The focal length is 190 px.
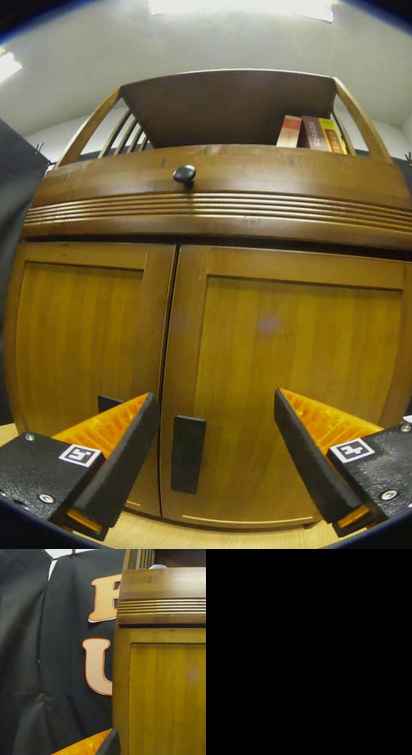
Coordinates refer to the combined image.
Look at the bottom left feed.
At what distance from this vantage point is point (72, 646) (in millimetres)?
1066

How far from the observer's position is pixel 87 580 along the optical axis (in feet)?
3.505

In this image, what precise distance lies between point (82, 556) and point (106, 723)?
1.182 m

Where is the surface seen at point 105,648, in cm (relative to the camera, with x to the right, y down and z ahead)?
(1.2, -2.1, 94.1)

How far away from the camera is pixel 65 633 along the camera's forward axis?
1.081 metres

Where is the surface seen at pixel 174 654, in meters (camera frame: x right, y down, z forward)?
(0.137, 0.007, 0.349)

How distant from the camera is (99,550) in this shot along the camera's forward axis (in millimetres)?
1111

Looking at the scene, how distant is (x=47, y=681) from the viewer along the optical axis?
1044 millimetres

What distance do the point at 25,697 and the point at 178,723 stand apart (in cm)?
83.4

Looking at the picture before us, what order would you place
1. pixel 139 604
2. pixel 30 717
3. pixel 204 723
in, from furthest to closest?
1. pixel 30 717
2. pixel 139 604
3. pixel 204 723

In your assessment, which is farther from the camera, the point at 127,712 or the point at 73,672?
the point at 73,672

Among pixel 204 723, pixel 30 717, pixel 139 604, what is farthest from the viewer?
pixel 30 717

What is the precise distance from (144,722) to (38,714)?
0.784 metres

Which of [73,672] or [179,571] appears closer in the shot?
[179,571]

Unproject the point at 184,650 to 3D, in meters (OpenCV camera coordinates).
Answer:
(0.156, -0.004, 0.341)

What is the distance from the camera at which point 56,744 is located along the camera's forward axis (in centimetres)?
98.0

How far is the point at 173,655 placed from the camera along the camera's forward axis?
349 mm

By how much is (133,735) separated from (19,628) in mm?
853

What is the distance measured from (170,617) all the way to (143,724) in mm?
257

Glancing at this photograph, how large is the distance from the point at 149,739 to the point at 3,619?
87.4cm

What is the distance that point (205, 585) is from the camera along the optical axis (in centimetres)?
33.6

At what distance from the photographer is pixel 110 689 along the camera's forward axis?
0.920 meters

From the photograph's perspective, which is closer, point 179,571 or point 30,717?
point 179,571
